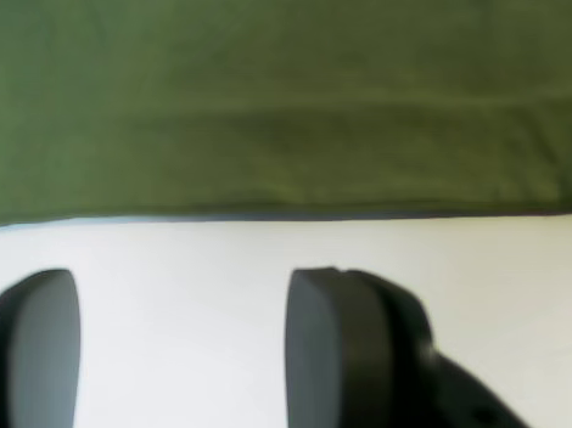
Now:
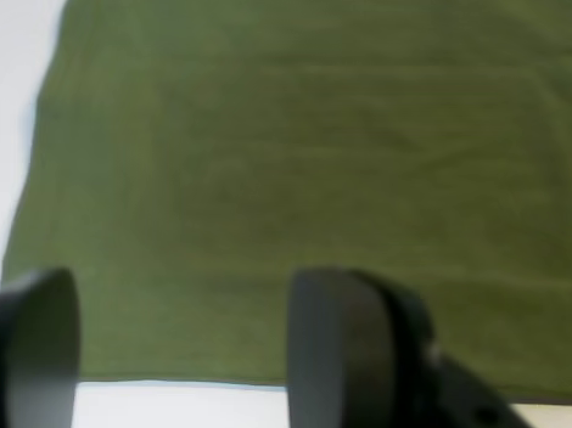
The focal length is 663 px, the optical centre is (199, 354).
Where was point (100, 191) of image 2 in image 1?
[24, 41]
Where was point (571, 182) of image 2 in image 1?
[496, 0]
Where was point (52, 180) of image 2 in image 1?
out of view
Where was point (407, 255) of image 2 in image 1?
[330, 83]
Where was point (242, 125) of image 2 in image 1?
out of view
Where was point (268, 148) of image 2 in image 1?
out of view
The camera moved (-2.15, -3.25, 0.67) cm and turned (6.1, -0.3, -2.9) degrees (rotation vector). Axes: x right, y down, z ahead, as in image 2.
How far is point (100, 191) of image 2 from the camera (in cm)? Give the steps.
Same point in image 1: (24, 41)
Lens distortion: small
Without the rotation = (24, 41) rotated by (-6.1, 0.3, 2.9) degrees = (49, 116)
Shift in y = 116 − 191 = -75 px
Pixels from centre = 116 − 354 = -238 px
Depth = (focal length × move down − pixels from centre × move ahead) ÷ shift = (663 × (-3.25) − (-238) × 0.67) ÷ (-75) = (-2154.75 − (-159.46)) ÷ (-75) = -1995.29 ÷ (-75) = 26.6 cm
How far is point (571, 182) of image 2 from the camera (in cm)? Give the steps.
Same point in image 1: (496, 0)
Lens distortion: small
Without the rotation = (496, 0) rotated by (-6.1, 0.3, 2.9) degrees = (501, 100)
Shift in y = 100 − 182 = -82 px
Pixels from centre = 100 − 354 = -254 px
Depth = (focal length × move down − pixels from centre × move ahead) ÷ shift = (663 × (-3.25) − (-254) × 0.67) ÷ (-82) = (-2154.75 − (-170.18)) ÷ (-82) = -1984.57 ÷ (-82) = 24.2 cm
